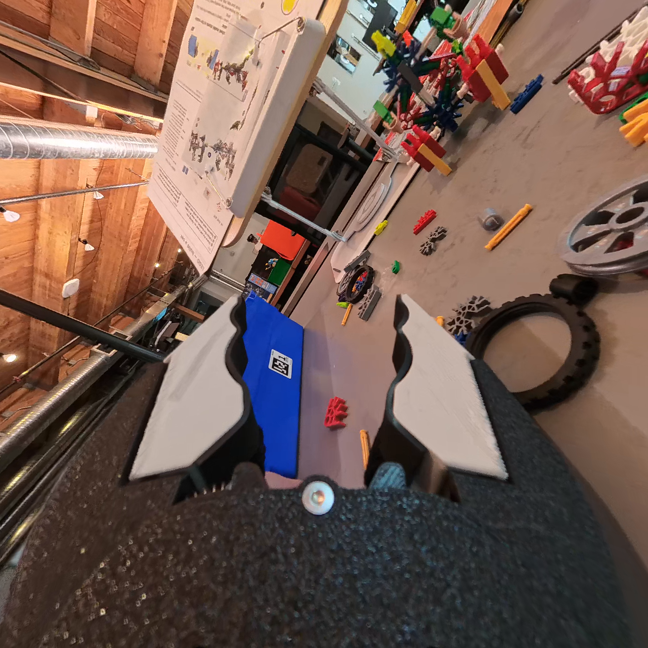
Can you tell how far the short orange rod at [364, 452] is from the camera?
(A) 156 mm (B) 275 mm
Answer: A
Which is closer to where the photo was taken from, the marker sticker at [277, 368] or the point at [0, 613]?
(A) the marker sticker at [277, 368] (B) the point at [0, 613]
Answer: A
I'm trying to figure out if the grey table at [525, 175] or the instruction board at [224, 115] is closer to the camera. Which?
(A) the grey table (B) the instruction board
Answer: A
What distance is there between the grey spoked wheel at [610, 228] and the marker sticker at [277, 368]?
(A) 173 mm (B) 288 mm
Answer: B
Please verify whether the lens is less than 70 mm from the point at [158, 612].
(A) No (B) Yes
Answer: B
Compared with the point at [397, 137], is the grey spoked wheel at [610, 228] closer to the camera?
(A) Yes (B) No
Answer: A
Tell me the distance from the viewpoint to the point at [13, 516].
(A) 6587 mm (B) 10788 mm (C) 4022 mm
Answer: C
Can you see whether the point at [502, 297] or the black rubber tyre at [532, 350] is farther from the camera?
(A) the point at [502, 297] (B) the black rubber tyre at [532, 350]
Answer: A
